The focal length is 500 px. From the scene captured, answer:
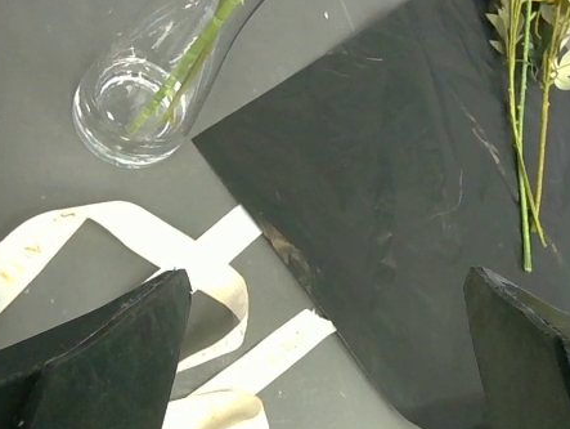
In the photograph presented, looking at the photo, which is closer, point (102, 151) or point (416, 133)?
point (102, 151)

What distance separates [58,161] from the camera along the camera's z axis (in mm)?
302

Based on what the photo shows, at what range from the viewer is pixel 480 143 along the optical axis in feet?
1.63

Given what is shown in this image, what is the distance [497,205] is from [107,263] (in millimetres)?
370

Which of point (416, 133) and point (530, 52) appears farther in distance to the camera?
point (530, 52)

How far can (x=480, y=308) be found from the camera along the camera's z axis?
0.13 metres

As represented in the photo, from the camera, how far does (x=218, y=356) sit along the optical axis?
0.32 metres

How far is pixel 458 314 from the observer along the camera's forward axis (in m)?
0.43

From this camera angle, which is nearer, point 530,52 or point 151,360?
point 151,360

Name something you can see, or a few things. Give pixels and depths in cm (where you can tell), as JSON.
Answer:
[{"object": "vase", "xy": [148, 86]}, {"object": "ribbon", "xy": [32, 244], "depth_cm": 28.3}, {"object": "black paper", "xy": [418, 202], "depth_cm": 43.6}]

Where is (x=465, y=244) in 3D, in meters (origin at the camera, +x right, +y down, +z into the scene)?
(0.167, 0.027, 0.454)

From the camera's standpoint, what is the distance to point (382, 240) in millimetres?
407

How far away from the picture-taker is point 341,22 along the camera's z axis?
440 mm

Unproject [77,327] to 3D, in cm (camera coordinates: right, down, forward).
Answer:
(-4.0, 2.2, 10.1)

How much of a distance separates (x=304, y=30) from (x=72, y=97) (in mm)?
196

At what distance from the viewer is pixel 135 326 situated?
0.11 metres

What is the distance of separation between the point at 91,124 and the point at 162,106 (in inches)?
1.72

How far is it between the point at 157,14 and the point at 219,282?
189 mm
